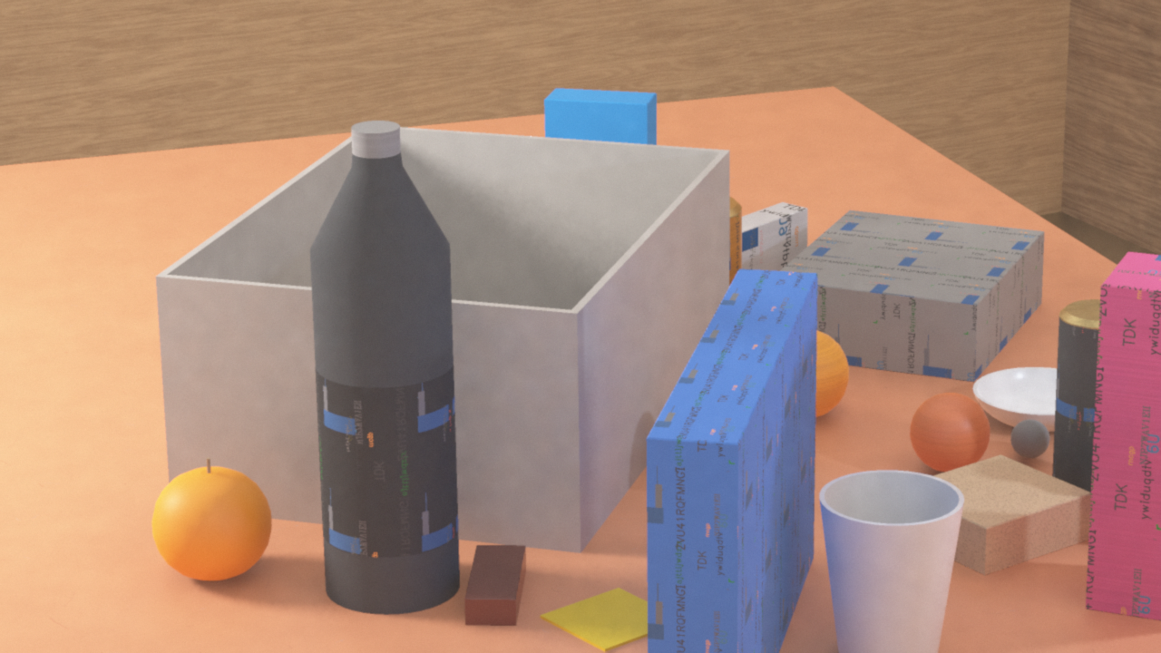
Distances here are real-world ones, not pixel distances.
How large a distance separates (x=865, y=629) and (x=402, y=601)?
0.992ft

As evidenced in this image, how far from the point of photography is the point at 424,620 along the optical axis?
1.87 metres

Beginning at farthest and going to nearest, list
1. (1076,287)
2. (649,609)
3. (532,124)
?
(532,124) → (1076,287) → (649,609)

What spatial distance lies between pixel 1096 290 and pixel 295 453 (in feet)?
2.59

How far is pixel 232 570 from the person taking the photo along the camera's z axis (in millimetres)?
1909

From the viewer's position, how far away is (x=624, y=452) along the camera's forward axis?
2048mm

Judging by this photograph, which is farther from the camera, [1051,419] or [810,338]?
[1051,419]

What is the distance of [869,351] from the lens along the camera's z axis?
2289mm

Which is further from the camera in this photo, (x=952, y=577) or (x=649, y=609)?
(x=952, y=577)

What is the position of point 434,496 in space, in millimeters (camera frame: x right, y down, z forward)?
(-93, 108, 1863)

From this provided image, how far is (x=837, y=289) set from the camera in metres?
2.28

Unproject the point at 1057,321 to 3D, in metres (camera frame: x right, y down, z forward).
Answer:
(0.389, -0.004, 2.394)

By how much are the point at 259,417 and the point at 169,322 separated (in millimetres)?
90

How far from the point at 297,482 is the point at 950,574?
1.571 feet

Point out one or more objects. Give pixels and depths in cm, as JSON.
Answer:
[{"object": "bottle", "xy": [385, 388], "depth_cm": 182.5}, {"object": "ball", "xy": [950, 432], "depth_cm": 205.8}]

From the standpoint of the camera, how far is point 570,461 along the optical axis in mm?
1944

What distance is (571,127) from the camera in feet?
7.83

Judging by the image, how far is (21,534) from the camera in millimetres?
2007
